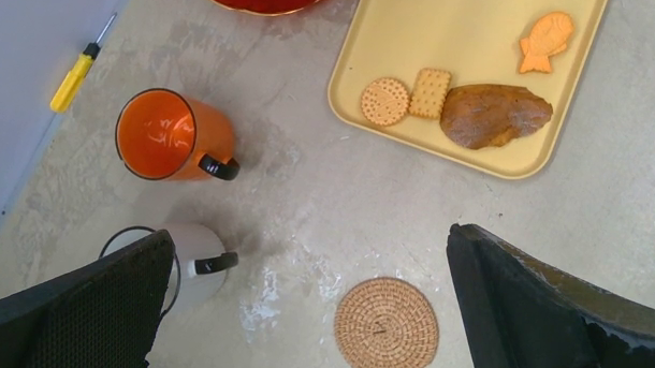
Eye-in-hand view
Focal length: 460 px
Excluding the object nearer the left edge of the view, which one remains, the biscuit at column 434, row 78 or the orange mug?
A) the orange mug
B) the biscuit
B
Suppose the picture is mirrored left-to-right. Is the biscuit then to the right or left of the orange mug?
A) right
B) left
B
